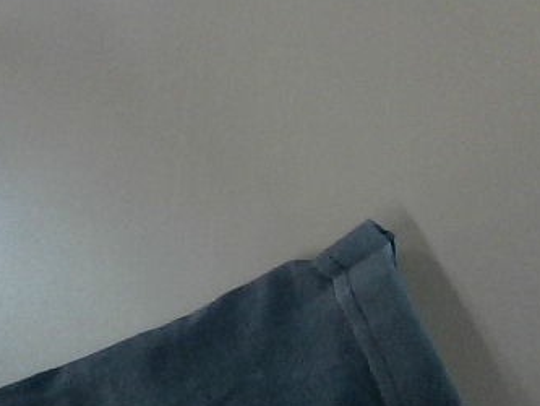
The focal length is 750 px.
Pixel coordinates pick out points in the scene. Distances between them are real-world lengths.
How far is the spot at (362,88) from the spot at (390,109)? My estimate is 1.4 cm.
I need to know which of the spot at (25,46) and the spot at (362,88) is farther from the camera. The spot at (25,46) sits farther back.
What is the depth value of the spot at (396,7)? Roughly 28.0 cm from the viewpoint.
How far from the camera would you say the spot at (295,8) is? Around 29.3 cm.
